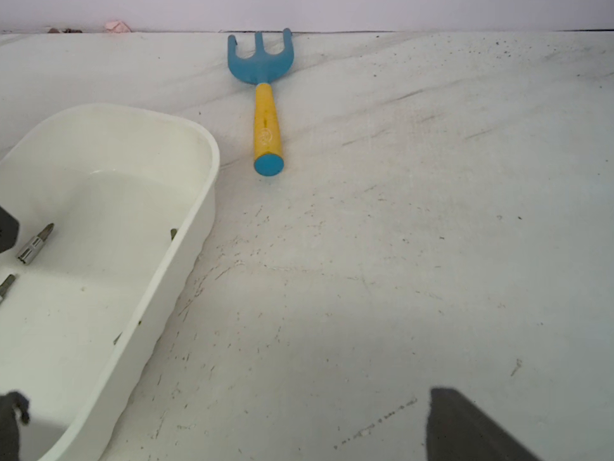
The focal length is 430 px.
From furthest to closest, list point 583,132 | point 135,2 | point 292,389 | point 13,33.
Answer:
point 13,33
point 135,2
point 583,132
point 292,389

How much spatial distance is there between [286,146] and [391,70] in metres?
0.152

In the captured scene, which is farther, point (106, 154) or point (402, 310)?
point (106, 154)

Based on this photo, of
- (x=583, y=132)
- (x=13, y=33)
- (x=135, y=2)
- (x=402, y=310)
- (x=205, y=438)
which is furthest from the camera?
(x=13, y=33)

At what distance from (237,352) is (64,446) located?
4.62 inches

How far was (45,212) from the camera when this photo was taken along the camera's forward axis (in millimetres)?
321

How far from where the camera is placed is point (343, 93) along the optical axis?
438 millimetres

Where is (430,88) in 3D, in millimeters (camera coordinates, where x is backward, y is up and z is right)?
(-443, 133, 117)

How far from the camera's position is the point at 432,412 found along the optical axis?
106 mm

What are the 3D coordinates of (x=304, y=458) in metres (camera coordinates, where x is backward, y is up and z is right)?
(-0.251, -0.112, -0.005)

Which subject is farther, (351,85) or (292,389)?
(351,85)

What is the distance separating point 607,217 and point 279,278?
23.8 centimetres

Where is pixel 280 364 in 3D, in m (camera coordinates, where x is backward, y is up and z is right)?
(-0.278, -0.076, -0.020)

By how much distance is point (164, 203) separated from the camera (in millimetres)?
340

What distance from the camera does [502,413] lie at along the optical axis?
274mm

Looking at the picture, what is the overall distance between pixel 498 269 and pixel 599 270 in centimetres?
6.1

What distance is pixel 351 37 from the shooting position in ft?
1.640

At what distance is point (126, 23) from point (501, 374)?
1.707ft

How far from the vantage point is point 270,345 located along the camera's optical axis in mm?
284

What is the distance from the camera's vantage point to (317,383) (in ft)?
0.900

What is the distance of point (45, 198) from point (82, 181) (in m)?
0.036

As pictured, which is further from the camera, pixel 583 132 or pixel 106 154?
pixel 583 132

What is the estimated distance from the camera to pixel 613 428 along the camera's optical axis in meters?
0.275
